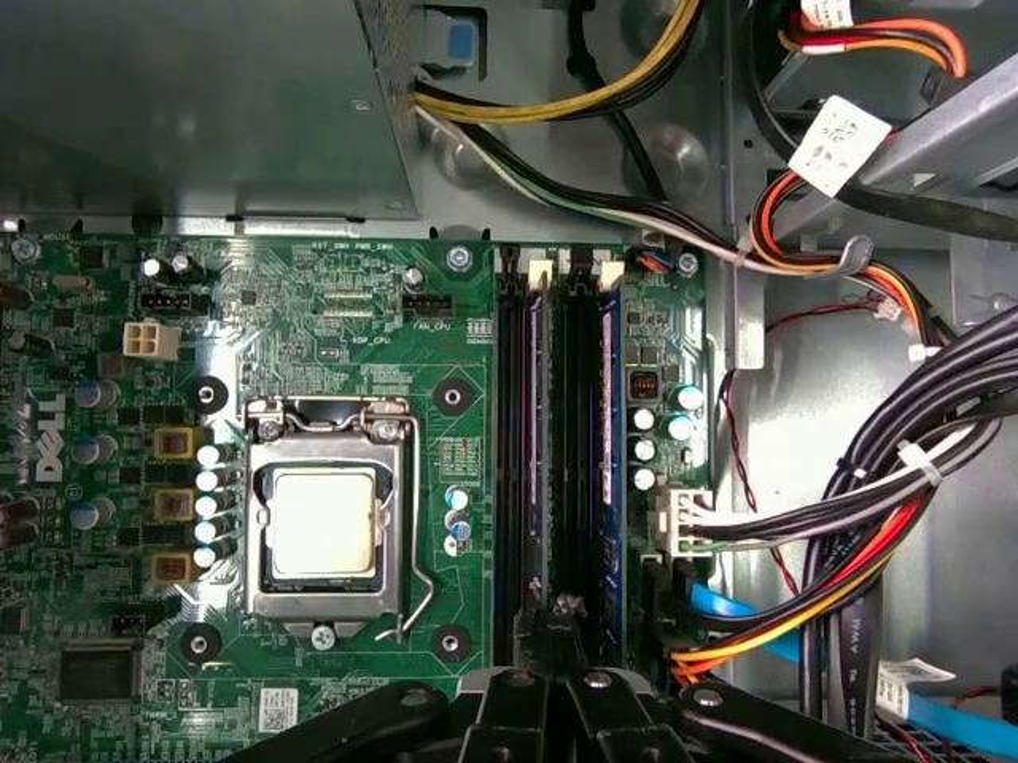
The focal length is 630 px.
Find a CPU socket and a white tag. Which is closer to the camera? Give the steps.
CPU socket: at (334, 504), depth ≈ 18.7 cm
White tag: at (847, 134), depth ≈ 12.7 cm
Comparison: 12.7 < 18.7
Answer: white tag
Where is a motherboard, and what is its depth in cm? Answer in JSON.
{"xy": [309, 469], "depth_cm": 18.7}
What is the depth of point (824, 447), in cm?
21.8
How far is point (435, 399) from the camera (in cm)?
19.5
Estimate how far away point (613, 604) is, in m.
0.18
